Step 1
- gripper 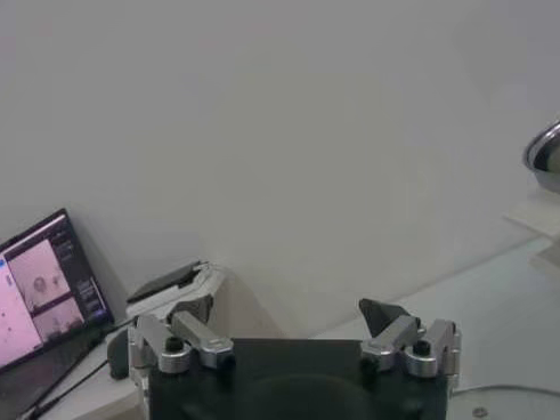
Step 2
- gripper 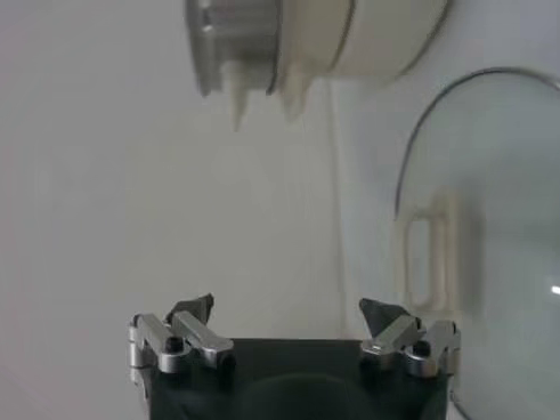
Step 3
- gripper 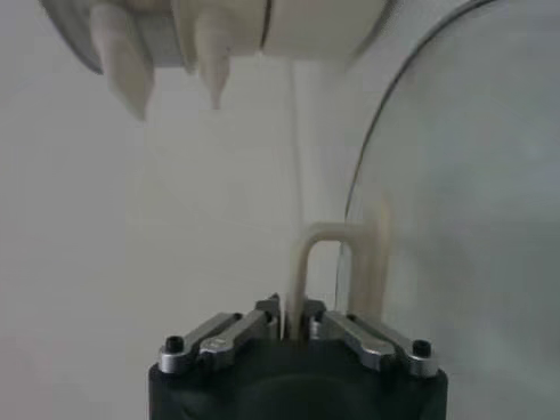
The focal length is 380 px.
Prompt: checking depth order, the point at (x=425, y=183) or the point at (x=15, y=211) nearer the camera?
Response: point at (x=425, y=183)

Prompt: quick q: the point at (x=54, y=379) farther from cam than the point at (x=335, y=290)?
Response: Yes

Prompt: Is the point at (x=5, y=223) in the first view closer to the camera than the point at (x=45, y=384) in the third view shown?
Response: No

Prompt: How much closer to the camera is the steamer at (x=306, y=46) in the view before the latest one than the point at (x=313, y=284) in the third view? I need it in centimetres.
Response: 22.1

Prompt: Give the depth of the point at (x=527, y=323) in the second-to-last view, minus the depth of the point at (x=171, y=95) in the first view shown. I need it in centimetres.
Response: -39.3

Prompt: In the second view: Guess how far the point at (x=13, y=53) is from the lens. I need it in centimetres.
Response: 62.4

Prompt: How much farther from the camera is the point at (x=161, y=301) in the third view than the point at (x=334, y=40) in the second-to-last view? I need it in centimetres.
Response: 24.4

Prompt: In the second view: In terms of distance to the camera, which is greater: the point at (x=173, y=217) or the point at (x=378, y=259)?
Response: point at (x=173, y=217)

